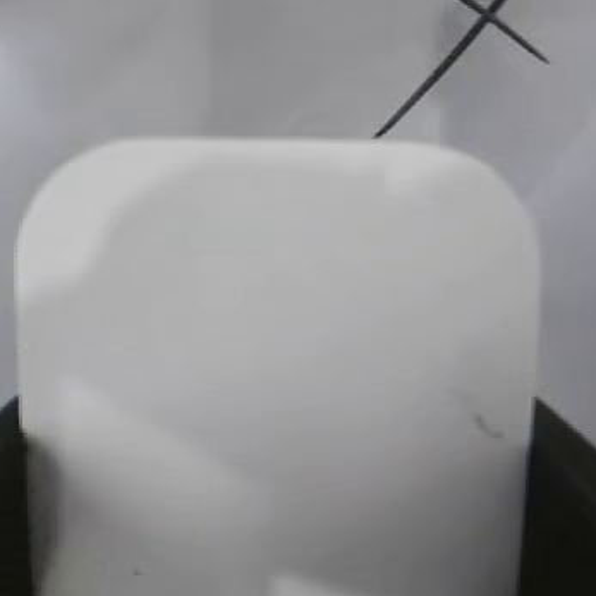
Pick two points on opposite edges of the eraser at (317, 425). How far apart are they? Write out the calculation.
Actual size ≈ 6.2 cm
Edges: (23, 425), (531, 425)
Size in pixels = 531 - 23 = 508 px
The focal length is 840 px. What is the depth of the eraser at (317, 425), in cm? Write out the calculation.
Depth = focal length · actual size / size in pixels = 840 · 6.2 / 508 = 10.3 cm
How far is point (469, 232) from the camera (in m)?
0.10
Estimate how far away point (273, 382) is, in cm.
10.1
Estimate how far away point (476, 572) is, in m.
0.10
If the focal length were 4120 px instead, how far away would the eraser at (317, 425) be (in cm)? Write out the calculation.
Depth = focal length · actual size / size in pixels = 4120 · 6.2 / 508 = 50.3 cm
